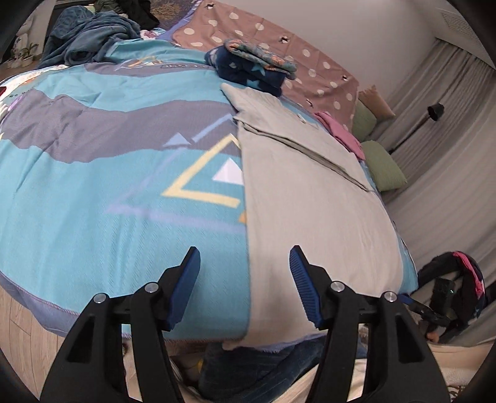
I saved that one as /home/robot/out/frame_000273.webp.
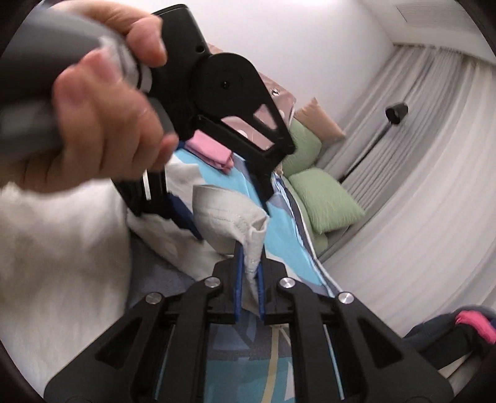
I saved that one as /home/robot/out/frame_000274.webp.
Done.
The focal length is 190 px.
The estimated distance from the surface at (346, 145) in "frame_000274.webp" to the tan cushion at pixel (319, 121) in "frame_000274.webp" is 27.9 centimetres.
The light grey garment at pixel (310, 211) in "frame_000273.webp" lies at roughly 22.7 centimetres from the camera.
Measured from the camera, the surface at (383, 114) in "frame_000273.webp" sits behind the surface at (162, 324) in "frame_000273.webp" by 125.1 centimetres.
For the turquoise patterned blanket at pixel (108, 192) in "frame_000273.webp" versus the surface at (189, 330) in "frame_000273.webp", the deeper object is the turquoise patterned blanket at pixel (108, 192) in "frame_000273.webp".
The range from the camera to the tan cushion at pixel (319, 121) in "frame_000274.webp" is 124.6 centimetres.
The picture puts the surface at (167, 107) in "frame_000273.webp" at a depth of 28.9 centimetres.
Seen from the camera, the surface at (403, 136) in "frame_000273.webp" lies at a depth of 121.0 centimetres.
